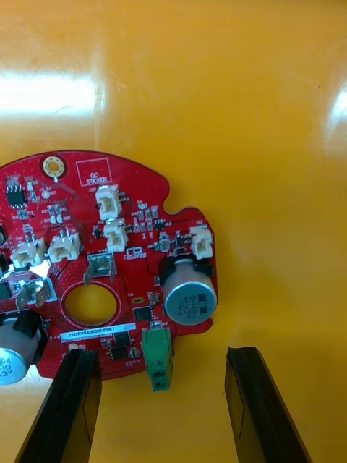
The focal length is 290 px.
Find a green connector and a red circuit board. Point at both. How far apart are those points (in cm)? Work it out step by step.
Green connector: pixel (157, 358), depth ≈ 9.9 cm
Red circuit board: pixel (130, 218), depth ≈ 9.1 cm
Difference across the image ≈ 5.0 cm
Depth difference = 9.9 − 9.1 = 0.8 cm
Straight-line distance = √(difference across the image² + depth difference²) = √(5.0² + 0.8²) = 5.1 cm
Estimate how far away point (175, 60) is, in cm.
9.2
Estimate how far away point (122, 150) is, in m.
0.10
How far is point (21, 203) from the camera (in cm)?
8.5
